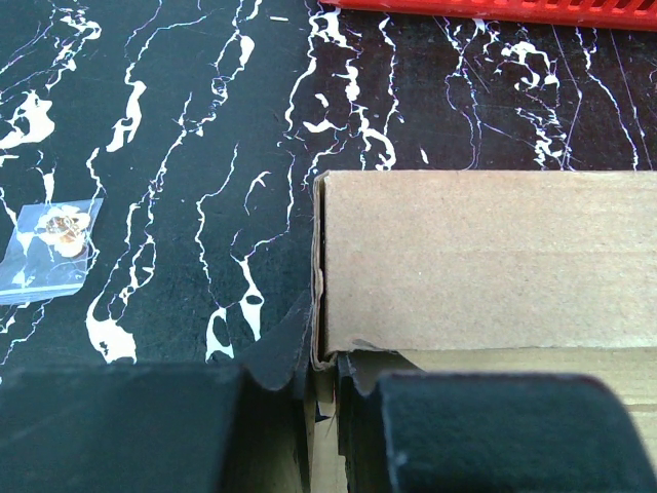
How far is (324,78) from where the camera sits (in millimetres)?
243

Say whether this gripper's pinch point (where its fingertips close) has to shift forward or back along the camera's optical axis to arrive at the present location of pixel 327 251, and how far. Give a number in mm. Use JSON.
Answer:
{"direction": "back", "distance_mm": 53}

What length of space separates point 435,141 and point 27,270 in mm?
217

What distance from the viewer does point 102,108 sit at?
22.7 cm

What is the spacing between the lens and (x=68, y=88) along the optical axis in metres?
0.23

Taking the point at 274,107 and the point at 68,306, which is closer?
the point at 68,306

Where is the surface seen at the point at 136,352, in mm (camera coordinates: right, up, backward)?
(-84, -44, -172)

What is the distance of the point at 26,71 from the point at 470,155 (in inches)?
10.47

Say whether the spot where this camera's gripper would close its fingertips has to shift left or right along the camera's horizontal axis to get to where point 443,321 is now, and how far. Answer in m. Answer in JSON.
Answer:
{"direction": "right", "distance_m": 0.027}

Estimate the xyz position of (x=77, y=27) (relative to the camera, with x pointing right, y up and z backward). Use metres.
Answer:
(-0.162, 0.143, -0.254)

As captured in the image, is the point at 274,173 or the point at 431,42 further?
the point at 431,42

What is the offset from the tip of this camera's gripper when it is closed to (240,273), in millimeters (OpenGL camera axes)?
(-40, 8, -40)

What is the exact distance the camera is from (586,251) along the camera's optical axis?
0.310ft

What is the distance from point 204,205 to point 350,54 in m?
0.14

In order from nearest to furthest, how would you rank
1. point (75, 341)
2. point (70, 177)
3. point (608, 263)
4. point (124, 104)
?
point (608, 263)
point (75, 341)
point (70, 177)
point (124, 104)

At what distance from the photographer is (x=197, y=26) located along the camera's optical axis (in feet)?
0.85

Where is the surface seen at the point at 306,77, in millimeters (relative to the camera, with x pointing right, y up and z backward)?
(-14, 105, -243)

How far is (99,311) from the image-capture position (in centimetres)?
17.9

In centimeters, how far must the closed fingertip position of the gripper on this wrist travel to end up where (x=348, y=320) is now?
6.1

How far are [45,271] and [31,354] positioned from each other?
1.48 inches

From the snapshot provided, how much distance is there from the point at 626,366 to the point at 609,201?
0.04 metres

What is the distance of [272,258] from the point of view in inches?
7.59

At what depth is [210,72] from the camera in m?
0.24

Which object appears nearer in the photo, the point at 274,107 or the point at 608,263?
the point at 608,263

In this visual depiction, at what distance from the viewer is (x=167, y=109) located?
0.751 feet

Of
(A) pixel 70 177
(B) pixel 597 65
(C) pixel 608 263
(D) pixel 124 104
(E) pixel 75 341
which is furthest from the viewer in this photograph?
(B) pixel 597 65

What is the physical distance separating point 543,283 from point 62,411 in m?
0.09
